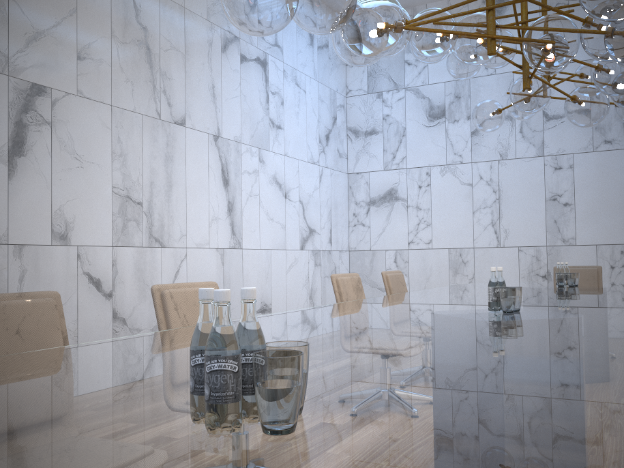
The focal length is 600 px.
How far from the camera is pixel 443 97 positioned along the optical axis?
9094mm

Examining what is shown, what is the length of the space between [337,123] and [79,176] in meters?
5.19

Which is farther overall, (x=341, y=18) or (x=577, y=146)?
(x=577, y=146)

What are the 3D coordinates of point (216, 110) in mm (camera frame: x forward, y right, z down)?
(6750, -1061, -1368)

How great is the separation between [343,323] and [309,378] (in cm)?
118

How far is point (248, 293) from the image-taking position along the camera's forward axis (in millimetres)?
958

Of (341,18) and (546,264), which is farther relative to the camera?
(546,264)

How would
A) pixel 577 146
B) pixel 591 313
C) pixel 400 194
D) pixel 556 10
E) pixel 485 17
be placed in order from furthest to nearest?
pixel 400 194, pixel 577 146, pixel 485 17, pixel 556 10, pixel 591 313

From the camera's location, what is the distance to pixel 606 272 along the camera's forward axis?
26.1 feet

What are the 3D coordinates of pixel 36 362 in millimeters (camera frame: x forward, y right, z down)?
(1593, -724, 338)

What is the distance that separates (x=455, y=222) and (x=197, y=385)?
8.33 metres

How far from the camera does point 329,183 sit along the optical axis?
9.18 meters

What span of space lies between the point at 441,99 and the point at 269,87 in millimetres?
2832

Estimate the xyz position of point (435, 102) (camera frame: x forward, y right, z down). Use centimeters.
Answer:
(915, 187, -198)

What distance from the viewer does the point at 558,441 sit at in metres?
0.83

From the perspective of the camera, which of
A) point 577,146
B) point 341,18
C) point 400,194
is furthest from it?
point 400,194

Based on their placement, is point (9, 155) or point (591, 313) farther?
point (9, 155)

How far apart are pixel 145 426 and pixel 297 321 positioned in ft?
5.35

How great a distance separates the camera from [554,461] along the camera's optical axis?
0.75 metres

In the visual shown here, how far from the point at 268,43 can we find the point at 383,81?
246 centimetres

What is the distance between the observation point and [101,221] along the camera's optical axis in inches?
206

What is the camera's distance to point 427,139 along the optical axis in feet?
30.1

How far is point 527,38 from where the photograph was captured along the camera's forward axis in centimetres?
286
